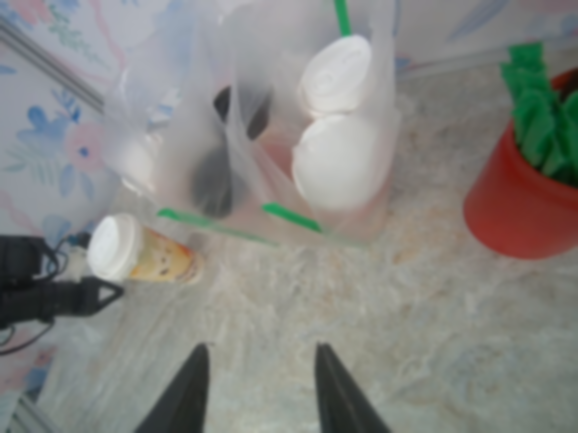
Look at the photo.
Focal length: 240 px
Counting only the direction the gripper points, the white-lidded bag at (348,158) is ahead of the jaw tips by 10 cm.
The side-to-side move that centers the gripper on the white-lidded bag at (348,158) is 5 cm to the right.
